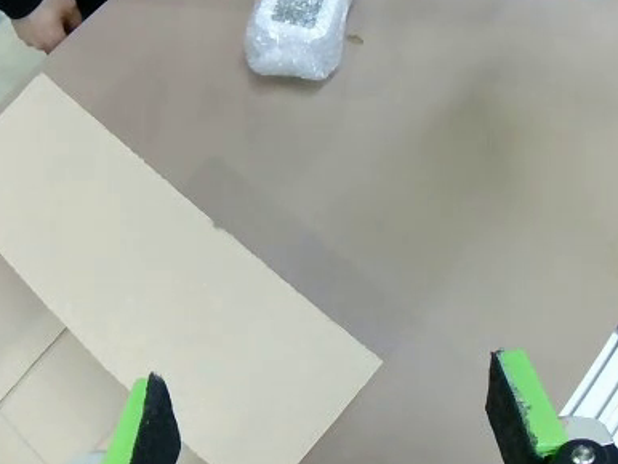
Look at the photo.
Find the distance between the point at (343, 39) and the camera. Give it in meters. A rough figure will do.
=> It's 0.54 meters away.
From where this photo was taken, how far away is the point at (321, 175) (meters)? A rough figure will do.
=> It's about 0.50 meters away.
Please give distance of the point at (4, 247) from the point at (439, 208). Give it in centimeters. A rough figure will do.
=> That's roughly 35 centimeters.
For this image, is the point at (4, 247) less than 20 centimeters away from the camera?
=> No.
